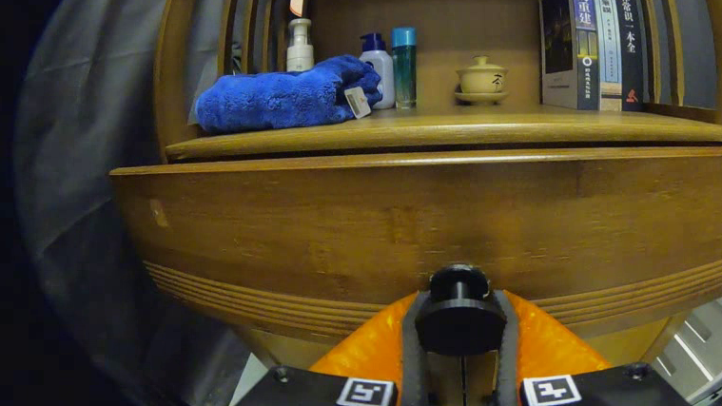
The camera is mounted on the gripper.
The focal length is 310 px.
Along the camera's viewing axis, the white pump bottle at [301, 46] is 46.0 centimeters out.
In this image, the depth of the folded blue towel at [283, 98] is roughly 25.9 centimeters.
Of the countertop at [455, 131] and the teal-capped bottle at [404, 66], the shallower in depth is the countertop.
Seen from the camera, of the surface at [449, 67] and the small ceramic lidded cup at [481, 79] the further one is the surface at [449, 67].
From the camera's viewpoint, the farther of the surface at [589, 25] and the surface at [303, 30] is the surface at [303, 30].
